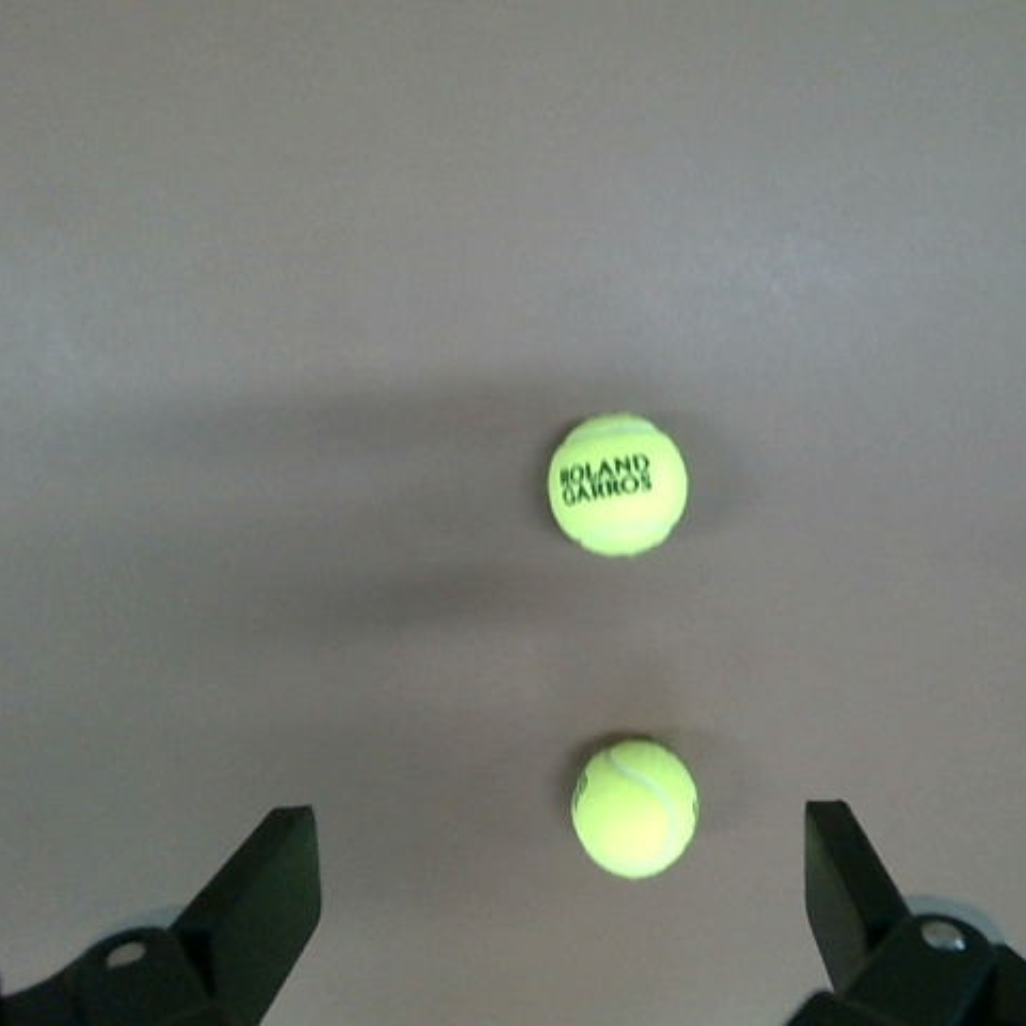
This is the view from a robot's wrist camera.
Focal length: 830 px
Q: What width must the gripper clear to close on the tennis ball @ (x=638, y=791) (meters)? Number only.
A: 0.066
